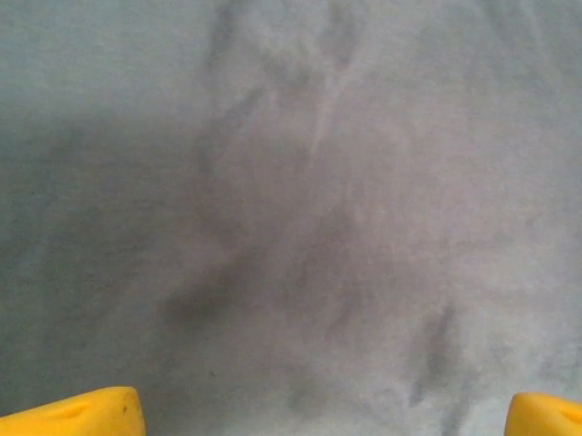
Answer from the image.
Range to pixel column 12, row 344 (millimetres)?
132
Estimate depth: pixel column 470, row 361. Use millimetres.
174
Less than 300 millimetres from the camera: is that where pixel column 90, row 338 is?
Yep
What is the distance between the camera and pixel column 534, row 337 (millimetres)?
184
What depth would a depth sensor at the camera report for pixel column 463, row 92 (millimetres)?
186
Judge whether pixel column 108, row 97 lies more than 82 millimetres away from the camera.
Yep
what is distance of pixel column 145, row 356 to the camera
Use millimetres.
142
